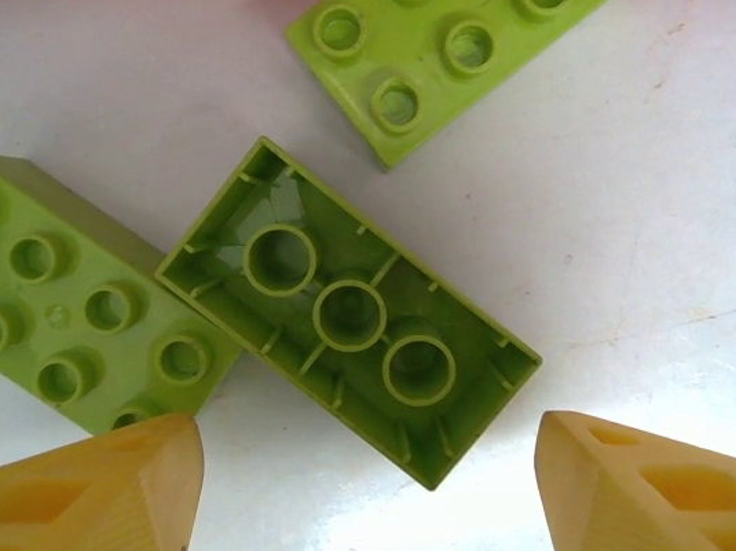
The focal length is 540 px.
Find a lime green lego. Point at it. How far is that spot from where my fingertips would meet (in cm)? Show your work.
Where the fingertips would meet: at (367, 440), depth ≈ 9.4 cm
Lime green lego: at (35, 280), depth ≈ 9.7 cm
Ahead = object depth − fingertip depth = 9.7 − 9.4 = 0.3 cm
Right of the fingertips ≈ -6.0 cm
Down from the fingertips ≈ -2.7 cm
Straight-line distance = √(ahead² + right² + down²) = √(0.3² + (-6.0)² + (-2.7)²) = 6.6 cm
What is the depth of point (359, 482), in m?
0.122
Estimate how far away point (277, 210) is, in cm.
10.5
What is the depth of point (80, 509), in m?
0.062
